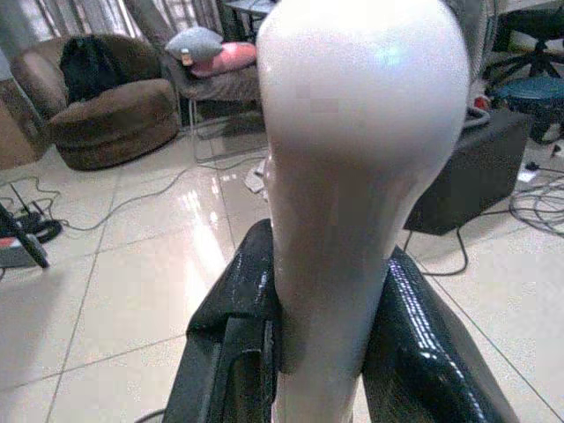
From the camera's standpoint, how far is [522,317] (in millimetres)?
856

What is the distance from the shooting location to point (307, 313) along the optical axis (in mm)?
64

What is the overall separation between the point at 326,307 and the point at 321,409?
36 millimetres

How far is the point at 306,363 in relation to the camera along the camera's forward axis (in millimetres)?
72

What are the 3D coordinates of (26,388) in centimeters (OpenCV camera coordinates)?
(-65.2, 44.0, 89.8)

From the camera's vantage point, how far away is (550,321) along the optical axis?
0.841 meters

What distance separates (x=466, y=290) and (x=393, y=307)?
0.999m

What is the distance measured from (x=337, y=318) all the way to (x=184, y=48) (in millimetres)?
1645

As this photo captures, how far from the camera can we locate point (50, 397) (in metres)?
0.868

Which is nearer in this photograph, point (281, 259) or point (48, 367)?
point (281, 259)

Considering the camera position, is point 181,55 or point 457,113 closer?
point 457,113

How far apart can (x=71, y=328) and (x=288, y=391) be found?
1173 millimetres

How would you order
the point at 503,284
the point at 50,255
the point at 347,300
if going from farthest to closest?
1. the point at 50,255
2. the point at 503,284
3. the point at 347,300

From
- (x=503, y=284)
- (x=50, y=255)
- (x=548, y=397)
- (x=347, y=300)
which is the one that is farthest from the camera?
(x=50, y=255)

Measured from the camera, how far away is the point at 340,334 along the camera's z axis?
6.6cm

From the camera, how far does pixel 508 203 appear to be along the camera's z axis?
118.1 centimetres

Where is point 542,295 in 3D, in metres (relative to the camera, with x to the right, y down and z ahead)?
(0.642, 0.207, 0.893)

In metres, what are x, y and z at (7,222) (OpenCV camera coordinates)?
(-0.909, 0.030, 1.159)

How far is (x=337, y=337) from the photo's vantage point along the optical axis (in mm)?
67

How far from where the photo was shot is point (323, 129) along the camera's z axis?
0.203ft

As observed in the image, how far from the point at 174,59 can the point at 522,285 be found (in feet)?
4.956

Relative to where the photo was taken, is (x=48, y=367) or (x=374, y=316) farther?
(x=48, y=367)
